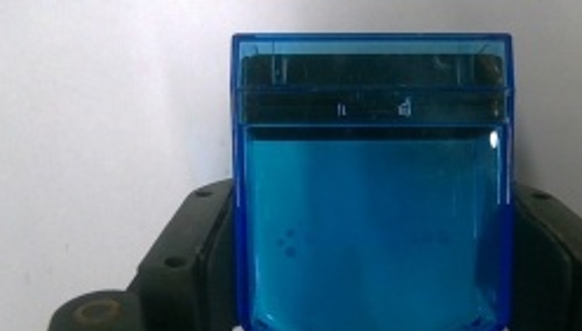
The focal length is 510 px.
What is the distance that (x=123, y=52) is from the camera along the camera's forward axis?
145 mm

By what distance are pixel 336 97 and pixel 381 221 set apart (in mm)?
22

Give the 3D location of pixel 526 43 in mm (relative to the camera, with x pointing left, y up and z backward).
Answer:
(-63, 33, -135)

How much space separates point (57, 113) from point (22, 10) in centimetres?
3.1

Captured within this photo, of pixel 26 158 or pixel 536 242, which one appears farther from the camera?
pixel 26 158

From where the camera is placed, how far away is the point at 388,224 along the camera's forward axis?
0.283 feet

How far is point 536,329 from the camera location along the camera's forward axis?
0.08 m

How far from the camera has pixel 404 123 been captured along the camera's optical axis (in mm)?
86

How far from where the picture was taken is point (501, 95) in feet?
0.28

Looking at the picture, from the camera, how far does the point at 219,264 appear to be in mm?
80

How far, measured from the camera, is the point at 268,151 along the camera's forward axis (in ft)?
0.29

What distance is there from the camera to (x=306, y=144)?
0.09m

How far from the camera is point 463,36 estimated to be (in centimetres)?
8.5

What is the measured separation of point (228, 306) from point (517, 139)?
89mm

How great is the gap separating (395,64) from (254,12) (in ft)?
0.22

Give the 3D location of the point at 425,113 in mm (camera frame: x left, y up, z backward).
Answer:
(-23, 9, -86)

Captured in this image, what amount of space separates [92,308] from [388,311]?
4.7 cm

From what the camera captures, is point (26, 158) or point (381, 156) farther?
point (26, 158)

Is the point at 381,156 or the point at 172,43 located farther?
the point at 172,43

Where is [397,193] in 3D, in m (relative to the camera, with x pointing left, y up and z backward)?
(-0.018, -0.005, -0.086)

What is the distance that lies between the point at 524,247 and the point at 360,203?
29 millimetres
